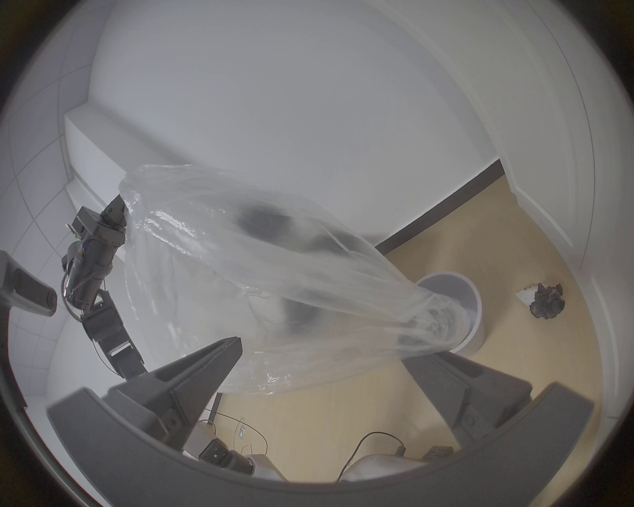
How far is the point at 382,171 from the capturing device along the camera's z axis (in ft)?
2.24

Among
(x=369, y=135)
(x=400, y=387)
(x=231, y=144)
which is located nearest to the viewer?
(x=400, y=387)

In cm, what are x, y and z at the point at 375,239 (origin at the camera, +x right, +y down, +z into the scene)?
(34.2, -8.5, 95.2)

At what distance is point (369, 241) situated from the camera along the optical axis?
0.95 m

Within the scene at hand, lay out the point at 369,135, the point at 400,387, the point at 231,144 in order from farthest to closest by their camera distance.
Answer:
the point at 231,144 → the point at 369,135 → the point at 400,387

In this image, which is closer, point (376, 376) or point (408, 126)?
point (408, 126)

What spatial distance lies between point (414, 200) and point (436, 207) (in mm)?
127

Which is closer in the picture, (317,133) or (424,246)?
(317,133)

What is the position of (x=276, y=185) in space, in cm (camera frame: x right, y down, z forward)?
(-21.1, -35.8, 84.1)

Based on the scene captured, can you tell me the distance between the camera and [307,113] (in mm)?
572

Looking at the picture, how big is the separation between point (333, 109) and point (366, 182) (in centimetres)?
34.8

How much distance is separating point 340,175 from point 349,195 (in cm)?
10.8

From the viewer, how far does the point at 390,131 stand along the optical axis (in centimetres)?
56.0

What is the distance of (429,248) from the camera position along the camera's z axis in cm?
75.3

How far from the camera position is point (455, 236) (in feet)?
2.12

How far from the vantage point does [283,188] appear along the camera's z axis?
0.85 m

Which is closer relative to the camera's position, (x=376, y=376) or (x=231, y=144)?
(x=376, y=376)

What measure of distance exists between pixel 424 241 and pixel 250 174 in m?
0.98

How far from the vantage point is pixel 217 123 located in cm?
63.2

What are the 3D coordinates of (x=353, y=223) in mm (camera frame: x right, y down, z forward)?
(201, -169, 911)

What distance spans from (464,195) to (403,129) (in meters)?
0.44

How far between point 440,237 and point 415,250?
0.14 metres

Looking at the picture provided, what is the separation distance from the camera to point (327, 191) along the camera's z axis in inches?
32.08
